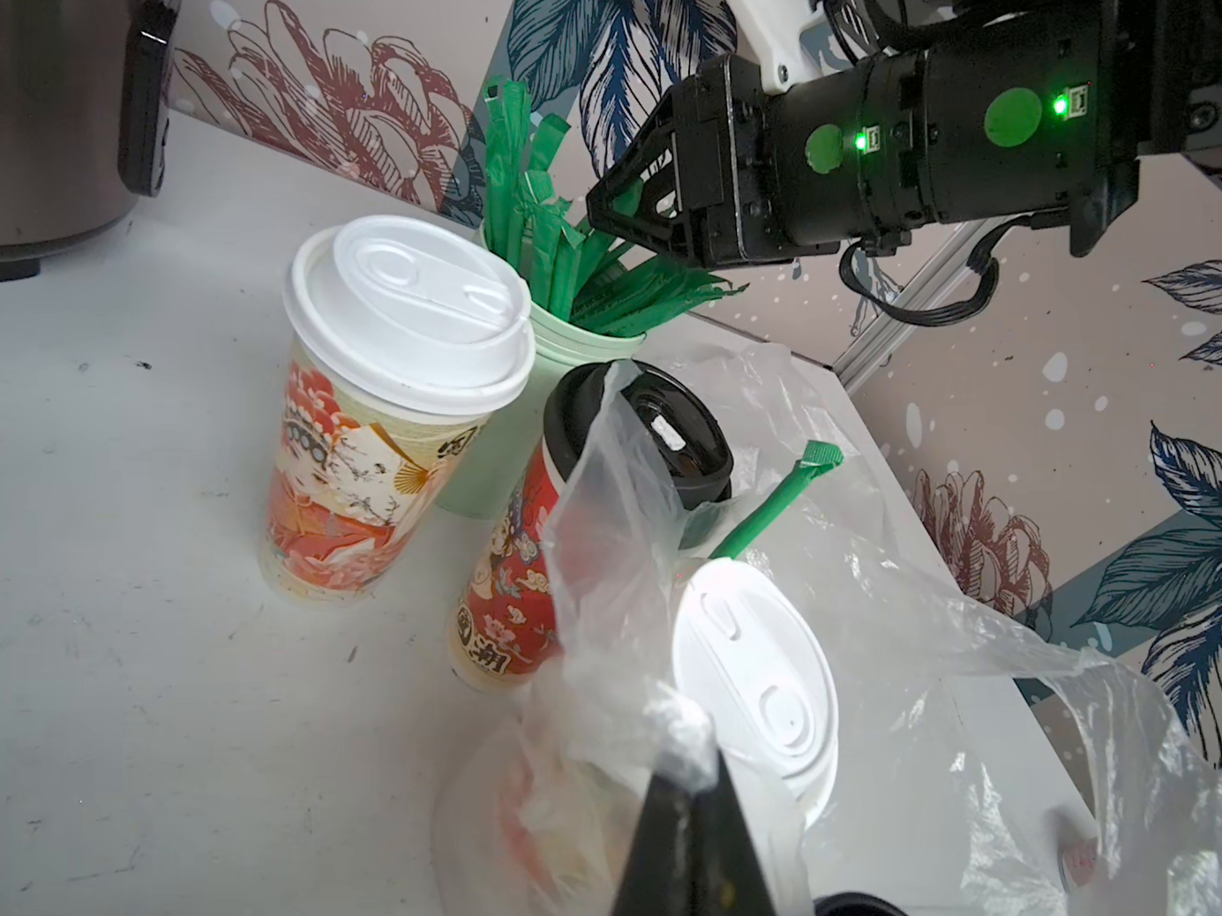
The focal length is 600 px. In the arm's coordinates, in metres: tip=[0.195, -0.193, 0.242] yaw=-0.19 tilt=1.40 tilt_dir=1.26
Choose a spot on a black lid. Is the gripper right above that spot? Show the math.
Black lid: pixel (679, 420)
Going straight down, the gripper lands: below the picture
Gap right in the picture: about 0.032 m
Gap up in the picture: about 0.166 m
Picture right, in the arm's axes = (cos(yaw), sin(yaw)) = (cos(-0.19), sin(-0.19)) = (0.982, -0.189)
Picture up, in the arm's axes = (-sin(yaw), cos(yaw)) = (0.189, 0.982)
Move = gap right * picture right + gap up * picture up = 0.032 * (0.982, -0.189) + 0.166 * (0.189, 0.982) = (0.063, 0.157) m
Target = tip + move = (0.195, -0.193) + (0.063, 0.157) = (0.258, -0.036) m
Distance to move = sqrt(0.063^2 + 0.157^2) = 0.169 m
Lined up (within 0.02 m)? 0.169 >= 0.02, so no
